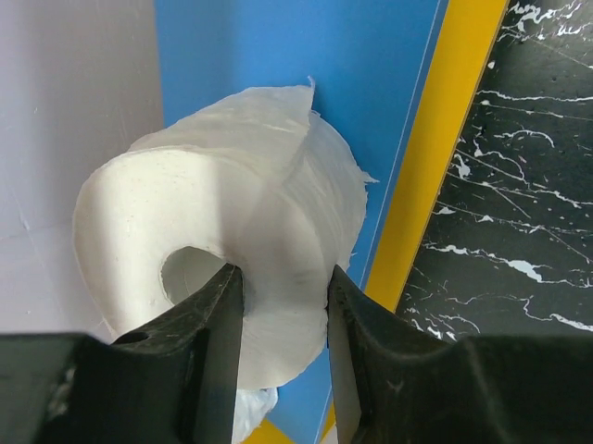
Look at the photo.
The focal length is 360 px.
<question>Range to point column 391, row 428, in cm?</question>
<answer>6.1 centimetres</answer>
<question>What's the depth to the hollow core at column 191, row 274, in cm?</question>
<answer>15.0 centimetres</answer>
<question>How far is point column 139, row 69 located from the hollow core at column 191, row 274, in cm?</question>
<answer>33.5 centimetres</answer>
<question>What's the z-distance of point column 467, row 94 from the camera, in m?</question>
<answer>0.273 metres</answer>
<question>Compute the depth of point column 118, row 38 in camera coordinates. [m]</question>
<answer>0.367 metres</answer>
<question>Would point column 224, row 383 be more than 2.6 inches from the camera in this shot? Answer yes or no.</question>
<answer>Yes</answer>
